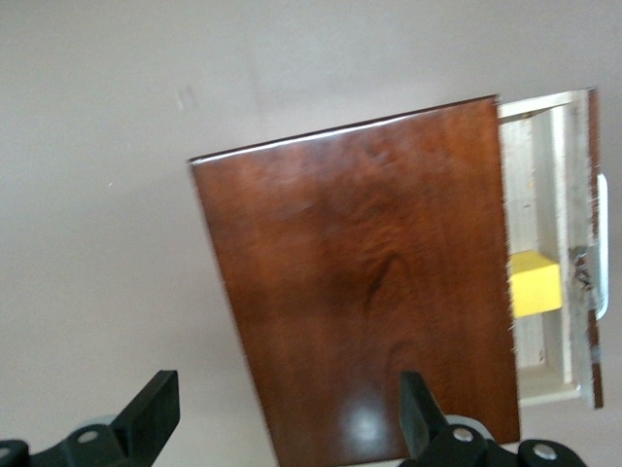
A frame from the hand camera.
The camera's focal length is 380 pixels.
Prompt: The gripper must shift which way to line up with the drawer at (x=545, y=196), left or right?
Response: right

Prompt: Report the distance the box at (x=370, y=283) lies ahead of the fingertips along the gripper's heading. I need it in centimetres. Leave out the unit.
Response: 17.5

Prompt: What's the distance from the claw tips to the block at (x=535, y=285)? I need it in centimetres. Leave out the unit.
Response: 31.8

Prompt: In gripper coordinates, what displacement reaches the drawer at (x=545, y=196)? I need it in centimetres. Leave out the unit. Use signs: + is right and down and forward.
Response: [24.4, -8.5, 22.2]

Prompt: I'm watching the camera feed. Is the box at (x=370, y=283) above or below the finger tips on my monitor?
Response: above

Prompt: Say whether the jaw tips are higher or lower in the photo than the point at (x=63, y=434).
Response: higher

